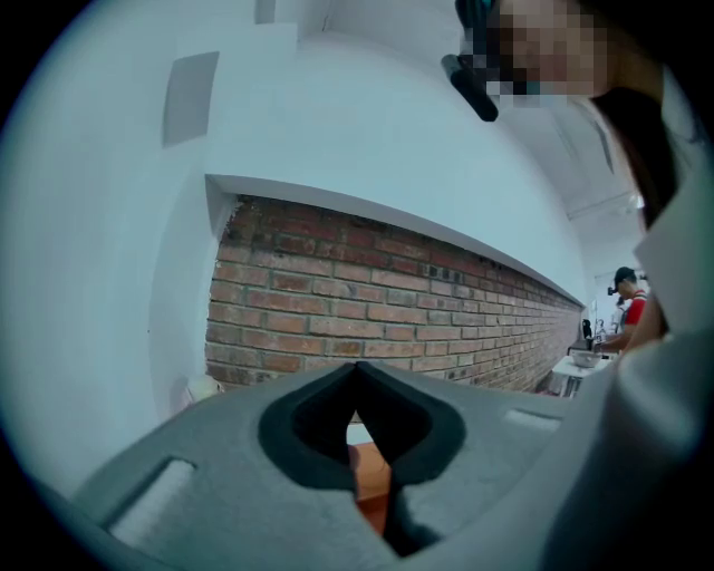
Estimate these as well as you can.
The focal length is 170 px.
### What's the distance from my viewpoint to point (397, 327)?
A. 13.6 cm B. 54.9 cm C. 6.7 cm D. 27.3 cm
B

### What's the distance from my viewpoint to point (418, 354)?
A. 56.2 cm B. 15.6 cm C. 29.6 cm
A

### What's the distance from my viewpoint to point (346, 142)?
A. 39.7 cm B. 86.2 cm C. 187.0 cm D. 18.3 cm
A

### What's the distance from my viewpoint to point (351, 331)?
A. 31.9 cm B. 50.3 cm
B

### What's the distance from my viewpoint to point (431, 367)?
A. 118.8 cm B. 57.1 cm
B

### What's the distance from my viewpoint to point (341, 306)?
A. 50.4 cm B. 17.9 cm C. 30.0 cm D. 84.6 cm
A

